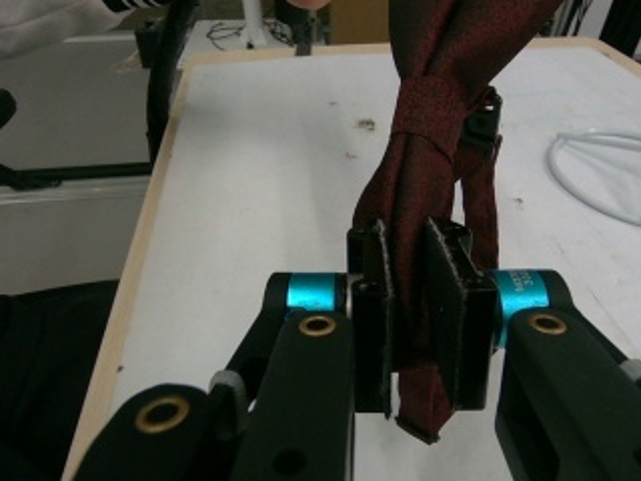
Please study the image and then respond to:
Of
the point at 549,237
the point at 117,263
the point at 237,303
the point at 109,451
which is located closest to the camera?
the point at 109,451

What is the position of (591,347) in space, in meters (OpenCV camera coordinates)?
(0.039, 0.015, 0.058)

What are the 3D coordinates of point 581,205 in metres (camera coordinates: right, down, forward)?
(0.193, -0.026, 0.304)

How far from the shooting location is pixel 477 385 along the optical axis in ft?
0.25

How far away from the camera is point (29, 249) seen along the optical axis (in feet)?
4.35

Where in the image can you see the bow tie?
(437, 111)

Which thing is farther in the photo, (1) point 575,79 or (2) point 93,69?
(2) point 93,69

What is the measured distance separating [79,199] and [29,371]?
4.132 feet

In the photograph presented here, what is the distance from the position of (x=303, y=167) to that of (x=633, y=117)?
33.6 centimetres

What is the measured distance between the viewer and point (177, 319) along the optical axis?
0.24 meters

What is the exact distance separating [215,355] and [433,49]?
0.18m

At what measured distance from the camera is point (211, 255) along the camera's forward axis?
0.923 feet

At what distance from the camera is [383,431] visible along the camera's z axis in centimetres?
19.2

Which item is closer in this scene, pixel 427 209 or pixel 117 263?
pixel 427 209

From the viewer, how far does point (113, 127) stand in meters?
1.91

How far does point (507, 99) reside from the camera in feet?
1.44

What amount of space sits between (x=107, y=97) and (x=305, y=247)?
2.21 m

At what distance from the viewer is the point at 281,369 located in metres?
0.06
